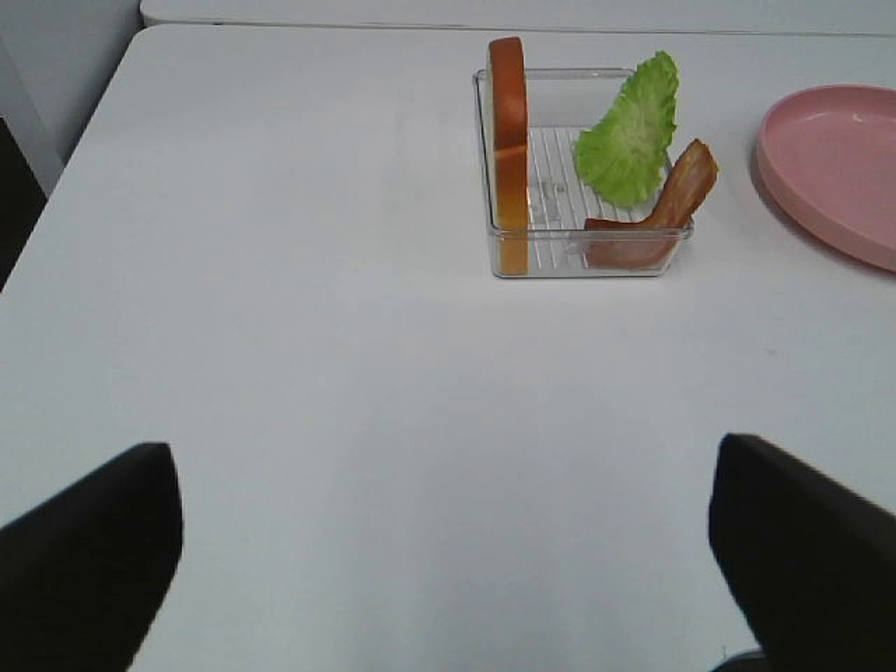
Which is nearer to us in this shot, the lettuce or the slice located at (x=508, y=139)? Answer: the slice
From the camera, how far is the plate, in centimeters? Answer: 57.6 centimeters
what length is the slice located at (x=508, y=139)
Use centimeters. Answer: 15.3 centimeters
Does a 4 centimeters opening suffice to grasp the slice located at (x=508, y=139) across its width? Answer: yep
